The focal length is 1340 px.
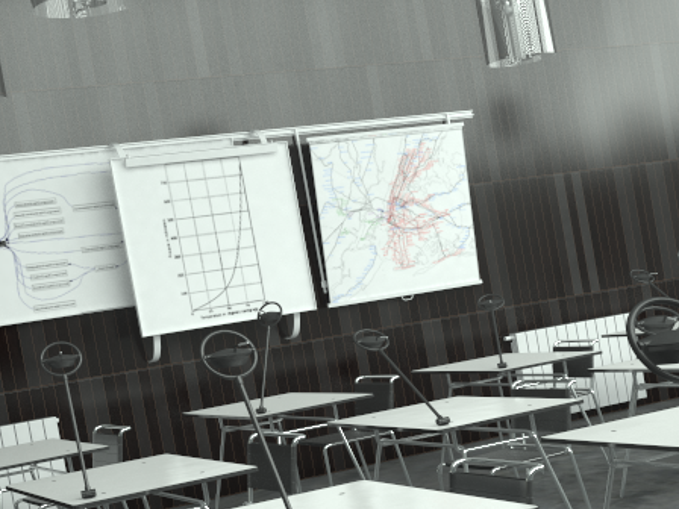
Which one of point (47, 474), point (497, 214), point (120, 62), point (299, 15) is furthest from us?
point (497, 214)

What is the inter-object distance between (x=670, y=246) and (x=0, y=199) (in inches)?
200

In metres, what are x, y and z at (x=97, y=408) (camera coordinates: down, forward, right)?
(0.93, 7.99, -1.46)

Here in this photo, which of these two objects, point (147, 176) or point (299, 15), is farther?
point (299, 15)

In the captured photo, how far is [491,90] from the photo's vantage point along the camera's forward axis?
962 centimetres

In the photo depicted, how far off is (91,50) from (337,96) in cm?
171

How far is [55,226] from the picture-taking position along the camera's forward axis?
26.0ft

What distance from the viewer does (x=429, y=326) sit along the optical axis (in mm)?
9170

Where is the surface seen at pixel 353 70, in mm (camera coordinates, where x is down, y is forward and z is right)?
(-1224, 9098, 88)

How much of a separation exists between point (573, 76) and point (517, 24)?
3.07m

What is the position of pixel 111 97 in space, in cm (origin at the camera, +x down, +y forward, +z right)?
(-96, 824, -140)

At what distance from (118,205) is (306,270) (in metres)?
1.30

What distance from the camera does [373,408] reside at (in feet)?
24.4

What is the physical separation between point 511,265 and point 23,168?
3.54 metres

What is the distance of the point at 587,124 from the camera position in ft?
32.8

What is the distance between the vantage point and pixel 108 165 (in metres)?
8.13

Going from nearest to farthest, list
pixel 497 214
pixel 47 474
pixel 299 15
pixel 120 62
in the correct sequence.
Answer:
pixel 47 474 < pixel 120 62 < pixel 299 15 < pixel 497 214

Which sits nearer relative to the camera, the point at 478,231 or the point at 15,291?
the point at 15,291

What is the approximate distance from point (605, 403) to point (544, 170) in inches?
67.6

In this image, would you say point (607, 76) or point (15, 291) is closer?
point (15, 291)

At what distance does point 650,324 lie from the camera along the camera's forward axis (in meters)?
4.25

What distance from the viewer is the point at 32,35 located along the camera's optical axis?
317 inches

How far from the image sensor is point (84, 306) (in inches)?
314
